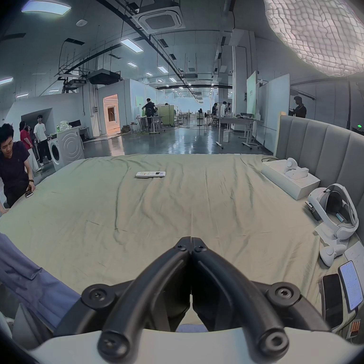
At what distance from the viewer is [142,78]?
231.06 inches

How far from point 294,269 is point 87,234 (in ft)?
1.961

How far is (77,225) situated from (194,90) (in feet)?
23.965

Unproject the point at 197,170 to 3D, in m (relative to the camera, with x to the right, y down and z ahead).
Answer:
(0.083, -0.062, 0.739)

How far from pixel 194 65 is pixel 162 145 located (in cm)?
570.4

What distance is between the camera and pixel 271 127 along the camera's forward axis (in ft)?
8.617

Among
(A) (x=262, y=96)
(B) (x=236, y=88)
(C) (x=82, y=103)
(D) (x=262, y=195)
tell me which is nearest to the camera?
(D) (x=262, y=195)

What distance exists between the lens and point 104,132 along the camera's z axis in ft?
21.316

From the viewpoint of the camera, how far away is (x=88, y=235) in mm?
342

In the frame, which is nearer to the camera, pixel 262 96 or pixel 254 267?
pixel 254 267

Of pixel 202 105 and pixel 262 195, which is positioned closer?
pixel 262 195

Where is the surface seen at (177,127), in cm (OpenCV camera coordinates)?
(-24.2, -259.7, 615.7)

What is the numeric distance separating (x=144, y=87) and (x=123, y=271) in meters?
8.339

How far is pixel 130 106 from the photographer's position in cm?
592.6

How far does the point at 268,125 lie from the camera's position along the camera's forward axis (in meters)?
2.743

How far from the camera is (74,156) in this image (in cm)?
217.3

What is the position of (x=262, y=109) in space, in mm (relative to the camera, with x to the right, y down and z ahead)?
(2262, -2105, 3036)

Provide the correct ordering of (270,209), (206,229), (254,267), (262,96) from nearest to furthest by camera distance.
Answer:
(254,267)
(206,229)
(270,209)
(262,96)

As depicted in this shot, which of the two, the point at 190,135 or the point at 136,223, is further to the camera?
the point at 190,135

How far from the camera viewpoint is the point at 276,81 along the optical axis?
1922 millimetres

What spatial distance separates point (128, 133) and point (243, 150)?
5.342m

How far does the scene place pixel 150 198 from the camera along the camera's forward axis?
52.3 cm

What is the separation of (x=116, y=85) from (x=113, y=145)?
425.7 cm
